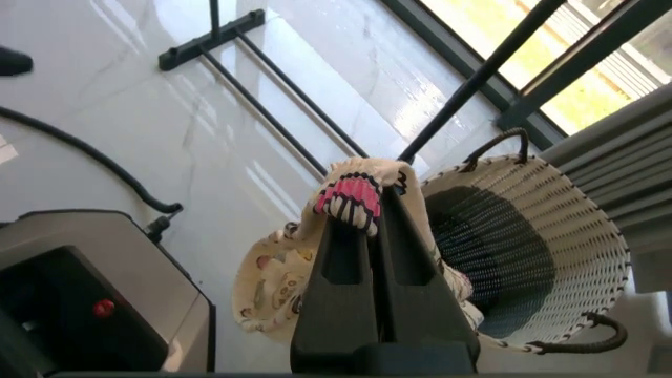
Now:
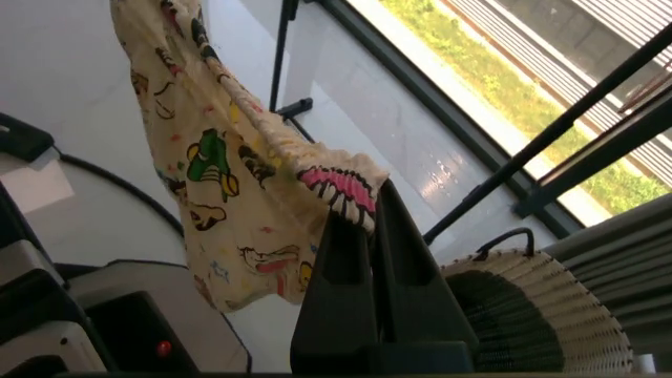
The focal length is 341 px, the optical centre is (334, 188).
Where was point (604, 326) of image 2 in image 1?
[600, 231]
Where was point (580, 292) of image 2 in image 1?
[576, 198]
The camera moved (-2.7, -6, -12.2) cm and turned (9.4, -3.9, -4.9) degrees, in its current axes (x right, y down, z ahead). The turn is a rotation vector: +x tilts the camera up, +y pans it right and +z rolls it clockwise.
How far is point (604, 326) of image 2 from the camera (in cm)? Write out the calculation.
Match in image 1: (600, 231)
Lens distortion: small
Without the rotation = (600, 231) rotated by (-9.4, 3.9, 4.9) degrees = (644, 320)
Shift in x = 644 - 604 = 40 px
Pixels from centre = 644 - 334 = 310 px
Depth = (focal length * move right - pixels from centre * move ahead) / shift = (341 * (-2.7) - 310 * (-12.2)) / 40 = (-920.7 - (-3782)) / 40 = 2861.3 / 40 = 71.5 cm
